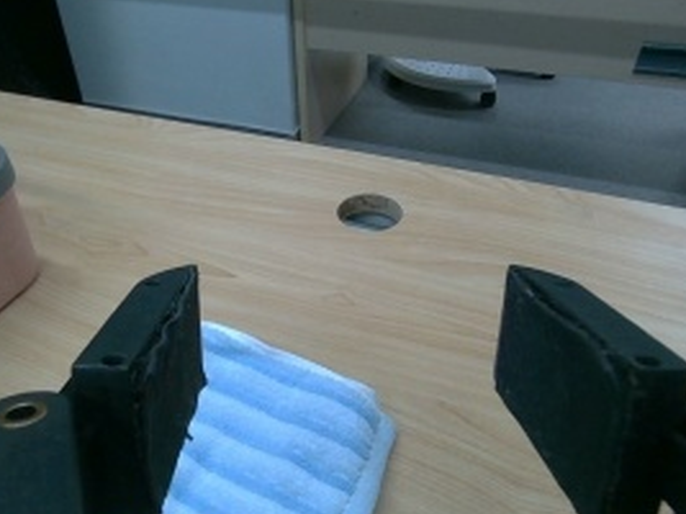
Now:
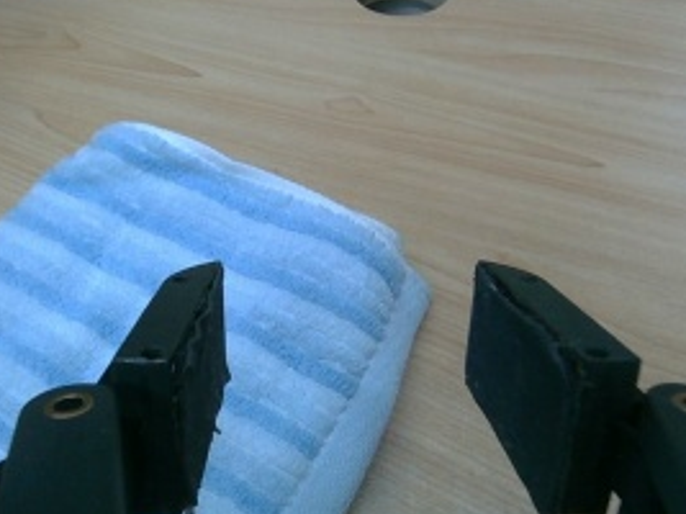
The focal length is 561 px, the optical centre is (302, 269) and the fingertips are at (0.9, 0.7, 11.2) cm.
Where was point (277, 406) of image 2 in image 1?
[310, 501]
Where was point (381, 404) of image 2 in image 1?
[370, 498]
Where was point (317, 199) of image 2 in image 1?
[324, 371]
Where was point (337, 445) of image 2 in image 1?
out of view
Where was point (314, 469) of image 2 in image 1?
out of view
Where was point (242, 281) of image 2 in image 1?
[282, 425]
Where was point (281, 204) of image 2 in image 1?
[302, 375]
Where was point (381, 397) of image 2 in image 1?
[370, 493]
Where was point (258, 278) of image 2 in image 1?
[291, 422]
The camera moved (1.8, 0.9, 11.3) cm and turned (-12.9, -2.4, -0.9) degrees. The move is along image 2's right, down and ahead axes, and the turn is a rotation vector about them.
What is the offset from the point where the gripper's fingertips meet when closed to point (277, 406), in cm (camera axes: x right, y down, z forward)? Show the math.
Match in image 1: (310, 501)
Lens distortion: small
Without the rotation = (310, 501) rotated by (12.9, 2.4, 0.9) degrees = (330, 364)
Shift in x = 330 - 277 = 53 px
Pixels from centre = 330 - 302 = 28 px
Depth = (focal length × move right - pixels from centre × move ahead) / shift = (561 × 1.8 - 28 × 11.3) / 53 = (1009.8 - 316.4) / 53 = 693.4 / 53 = 13.1 cm
Right of the camera = (x - centre x) × depth / focal length = (277 - 302) × 13.1 / 561 = -0.6 cm
Down from the camera = (y - centre y) × depth / focal length = (406 - 269) × 13.1 / 561 = 3.2 cm
Offset = (right, down, depth) - fingertips = (-0.6, 3.2, 13.1) - (0.9, 0.7, 11.2) = (-1.5, 2.5, 1.9) cm
Would the fingertips close on that exact spot? no
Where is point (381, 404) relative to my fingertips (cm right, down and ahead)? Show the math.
Match in image 1: (370, 498)
Lens distortion: small
Without the rotation = (370, 498) rotated by (12.9, 2.4, 0.9) degrees = (387, 363)
Shift in y = 363 - 404 = -41 px
Pixels from centre = 363 - 269 = 94 px
Depth = (focal length × move down - pixels from centre × move ahead) / shift = (561 × 0.9 - 94 × 11.3) / (-41) = (504.9 - 1062.2) / (-41) = -557.3 / (-41) = 13.6 cm
Right of the camera = (x - centre x) × depth / focal length = (381 - 302) × 13.6 / 561 = 1.9 cm
Down from the camera = (y - centre y) × depth / focal length = (404 - 269) × 13.6 / 561 = 3.3 cm
Offset = (right, down, depth) - fingertips = (1.9, 3.3, 13.6) - (0.9, 0.7, 11.2) = (1.0, 2.6, 2.4) cm
Would the fingertips close on that exact spot? no
